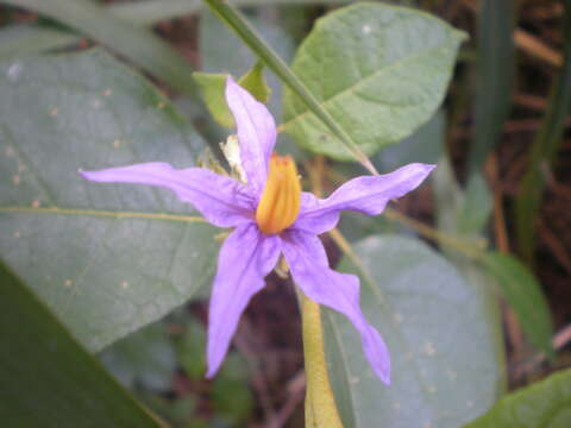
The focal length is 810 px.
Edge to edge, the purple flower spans three centimetres.
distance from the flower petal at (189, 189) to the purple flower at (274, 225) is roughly one centimetre
